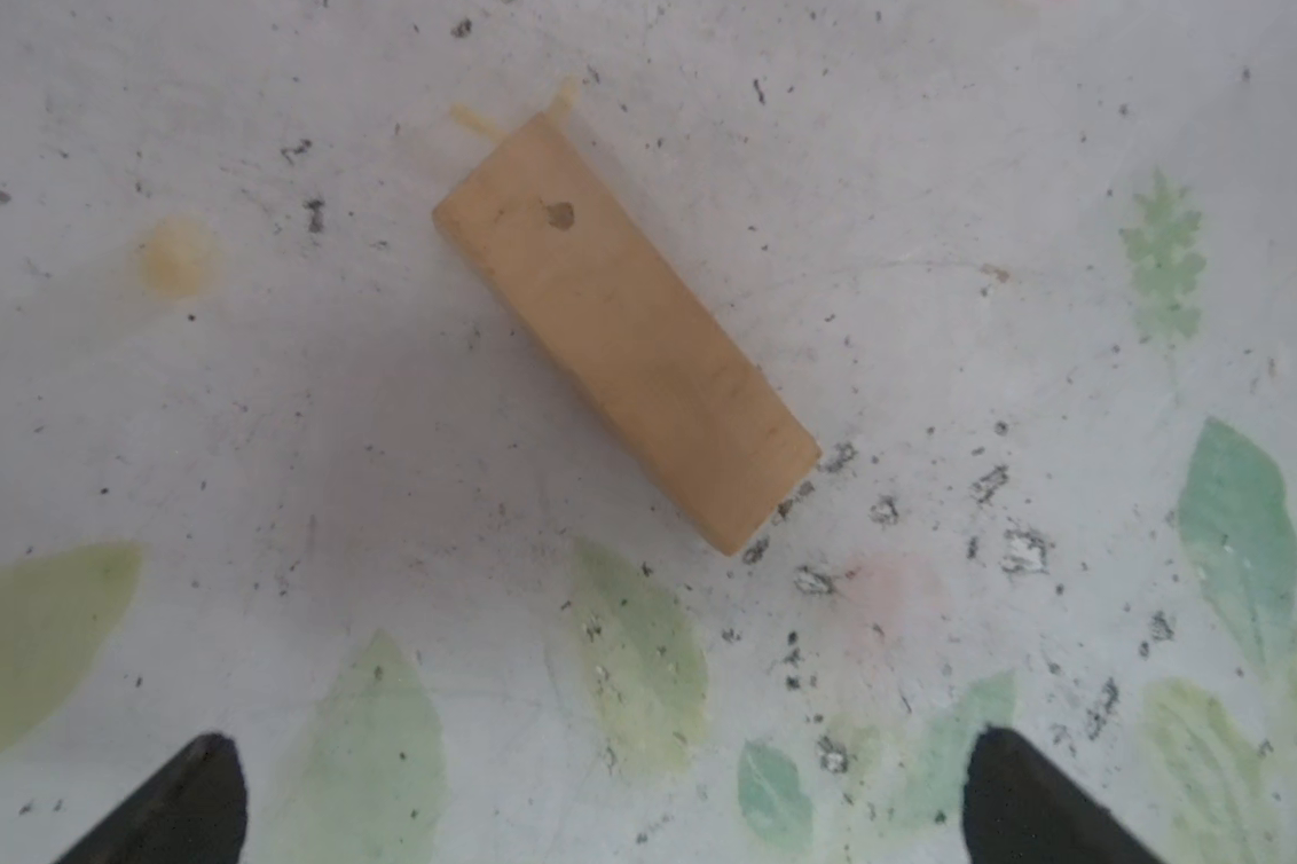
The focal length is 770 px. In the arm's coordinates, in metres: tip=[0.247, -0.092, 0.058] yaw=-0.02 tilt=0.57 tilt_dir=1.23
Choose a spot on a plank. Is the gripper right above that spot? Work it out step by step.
Plank: at (627, 377)
Spot straight below the gripper: (549, 658)
Error right in the picture ≈ 0.010 m
Error up in the picture ≈ 0.048 m
Picture right, in the arm's axes = (cos(yaw), sin(yaw)) = (cos(-0.02), sin(-0.02)) = (1.000, -0.020)
Picture up, in the arm's axes = (-sin(yaw), cos(yaw)) = (0.020, 1.000)
Move = error right × picture right + error up × picture up = 0.010 × (1.000, -0.020) + 0.048 × (0.020, 1.000) = (0.011, 0.048) m
Goal = tip + move = (0.247, -0.092) + (0.011, 0.048) = (0.258, -0.044) m
Distance to move = √(0.011² + 0.048²) = 0.049 m
Lined up (within 0.02 m)? 0.049 ≥ 0.02, so no
